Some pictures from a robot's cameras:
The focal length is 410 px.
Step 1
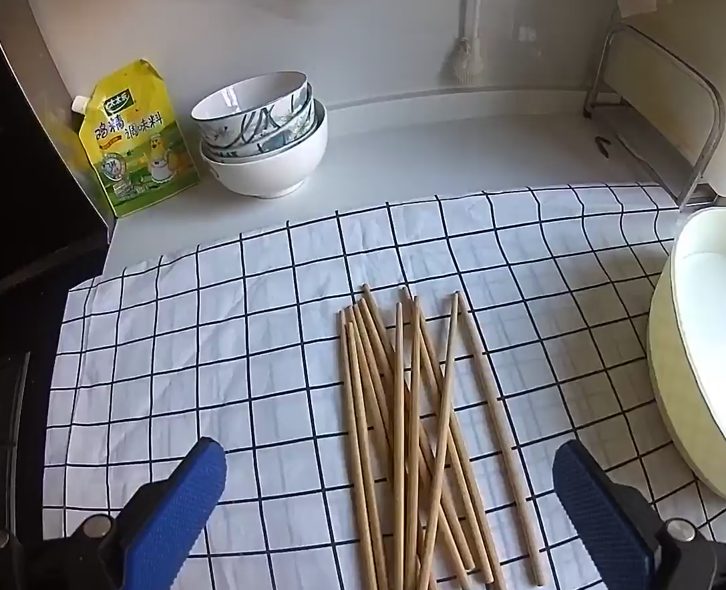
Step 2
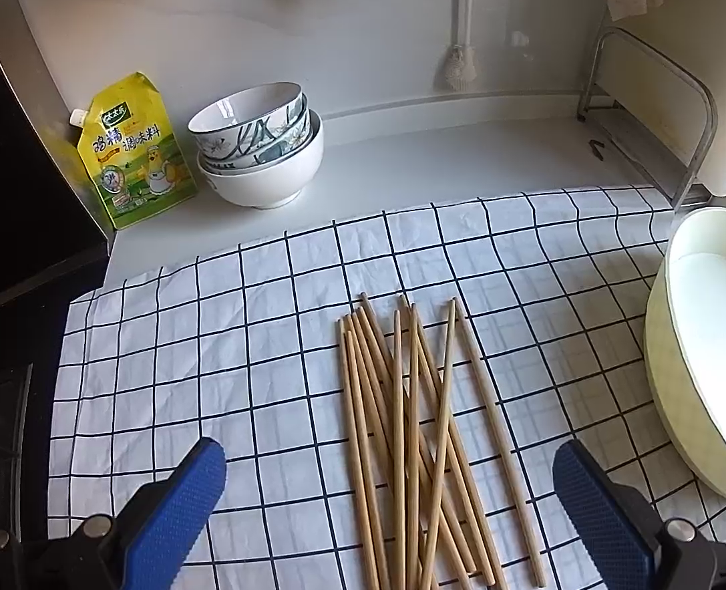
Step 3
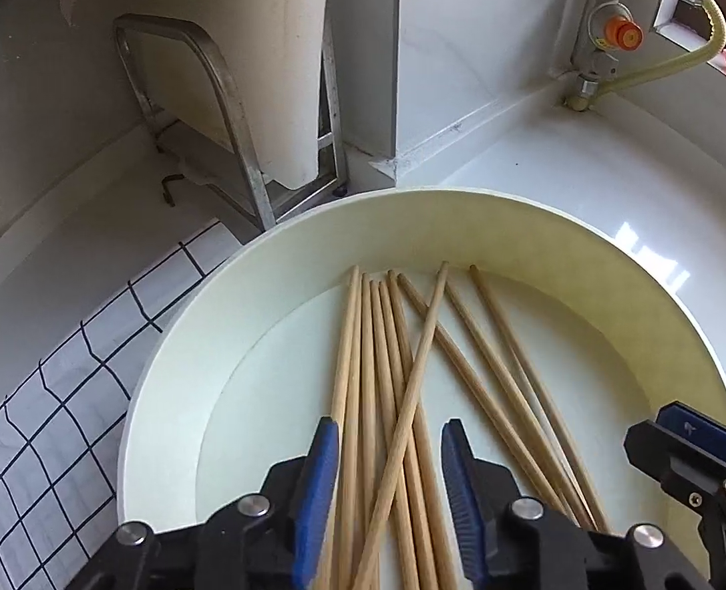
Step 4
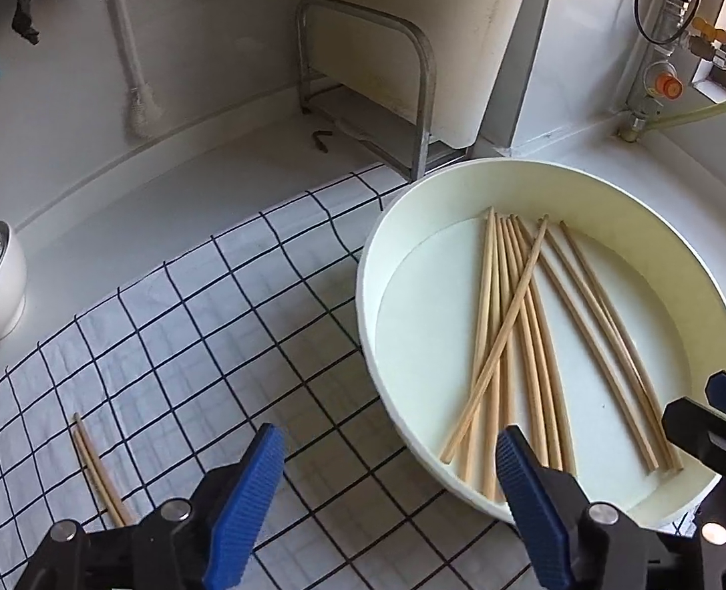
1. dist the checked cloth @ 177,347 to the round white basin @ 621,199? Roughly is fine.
0.39 m
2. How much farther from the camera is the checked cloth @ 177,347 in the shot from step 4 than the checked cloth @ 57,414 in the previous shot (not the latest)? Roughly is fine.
0.08 m
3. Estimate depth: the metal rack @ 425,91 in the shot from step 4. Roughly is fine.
0.31 m
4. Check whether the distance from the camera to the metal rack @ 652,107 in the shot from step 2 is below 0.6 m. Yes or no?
yes
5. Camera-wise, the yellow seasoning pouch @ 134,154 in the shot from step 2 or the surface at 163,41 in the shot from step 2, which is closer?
the surface at 163,41 in the shot from step 2
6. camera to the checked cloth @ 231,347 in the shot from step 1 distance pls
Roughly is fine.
0.33 m
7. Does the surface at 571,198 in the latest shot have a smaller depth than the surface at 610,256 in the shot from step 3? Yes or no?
no
